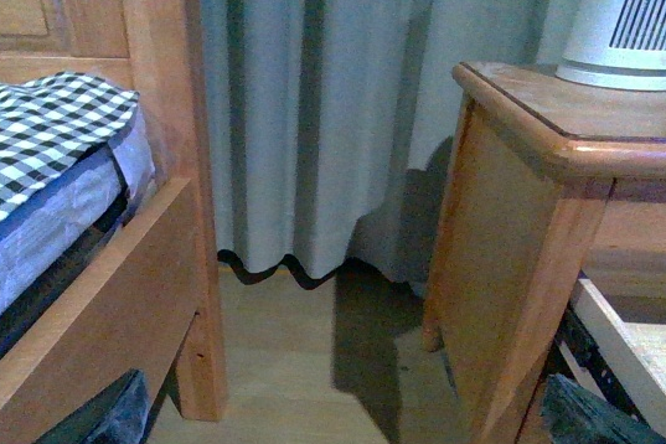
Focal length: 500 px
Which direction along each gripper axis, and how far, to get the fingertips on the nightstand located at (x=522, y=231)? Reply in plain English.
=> Go 19.7 cm to the right, 11.2 cm down and 33.9 cm forward.
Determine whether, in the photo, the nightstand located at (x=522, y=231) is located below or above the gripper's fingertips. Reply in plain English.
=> In the photo, the nightstand located at (x=522, y=231) is above the gripper's fingertips.
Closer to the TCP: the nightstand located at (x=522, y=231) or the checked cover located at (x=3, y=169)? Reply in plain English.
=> Nearer: the checked cover
